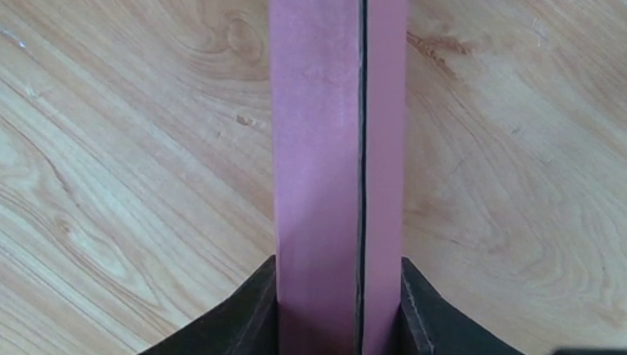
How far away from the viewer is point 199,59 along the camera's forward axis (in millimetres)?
181

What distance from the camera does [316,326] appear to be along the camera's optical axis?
0.343 ft

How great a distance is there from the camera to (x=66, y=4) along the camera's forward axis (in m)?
0.183

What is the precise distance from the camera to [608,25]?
0.548ft

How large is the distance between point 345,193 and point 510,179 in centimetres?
9.7

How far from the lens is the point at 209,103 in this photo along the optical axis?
183 millimetres

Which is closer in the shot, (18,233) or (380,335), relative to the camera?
(380,335)

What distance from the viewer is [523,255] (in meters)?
0.179

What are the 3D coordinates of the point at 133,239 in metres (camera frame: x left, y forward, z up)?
(0.064, 0.192, -0.022)

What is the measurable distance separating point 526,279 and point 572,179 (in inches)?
1.47

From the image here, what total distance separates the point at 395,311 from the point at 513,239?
92 millimetres

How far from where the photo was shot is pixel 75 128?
0.619 feet

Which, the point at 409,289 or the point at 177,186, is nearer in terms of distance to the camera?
the point at 409,289

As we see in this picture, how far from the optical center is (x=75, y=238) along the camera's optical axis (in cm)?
19.4

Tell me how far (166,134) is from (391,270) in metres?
0.109

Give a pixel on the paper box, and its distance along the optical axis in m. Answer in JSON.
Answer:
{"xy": [319, 96], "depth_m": 0.099}

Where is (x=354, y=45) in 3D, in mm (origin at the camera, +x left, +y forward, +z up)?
(-7, 96, 23)

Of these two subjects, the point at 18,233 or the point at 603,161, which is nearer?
the point at 603,161
